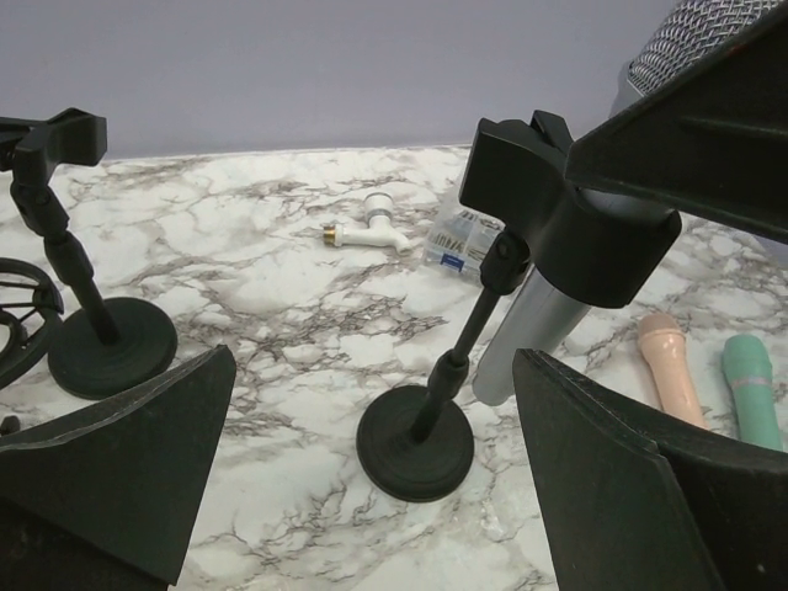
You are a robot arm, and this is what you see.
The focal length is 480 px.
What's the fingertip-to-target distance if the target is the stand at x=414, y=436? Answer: Roughly 30.4 centimetres.
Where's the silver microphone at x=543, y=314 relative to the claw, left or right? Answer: Right, no doubt.
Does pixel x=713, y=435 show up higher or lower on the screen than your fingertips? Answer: Pixel x=713, y=435 is lower in the 2D image.
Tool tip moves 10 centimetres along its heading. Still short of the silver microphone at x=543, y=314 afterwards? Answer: no
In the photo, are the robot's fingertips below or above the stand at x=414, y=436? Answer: The robot's fingertips appear above the stand at x=414, y=436 in the photo.
